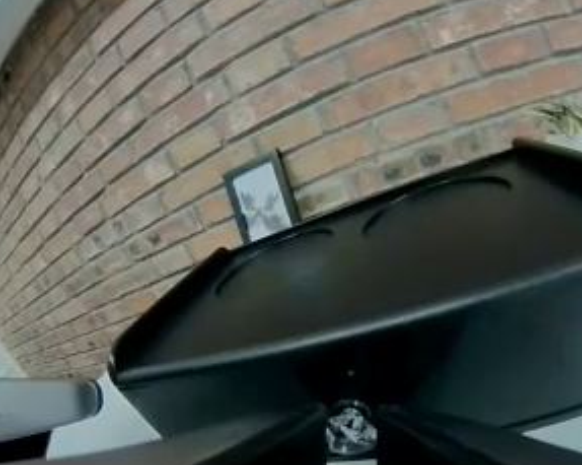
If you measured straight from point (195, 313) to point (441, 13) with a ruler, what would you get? 478 millimetres.
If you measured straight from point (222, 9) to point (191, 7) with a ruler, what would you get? 59 millimetres.
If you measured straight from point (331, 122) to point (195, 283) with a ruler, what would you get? 351 millimetres.
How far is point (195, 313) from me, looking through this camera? 169 millimetres.
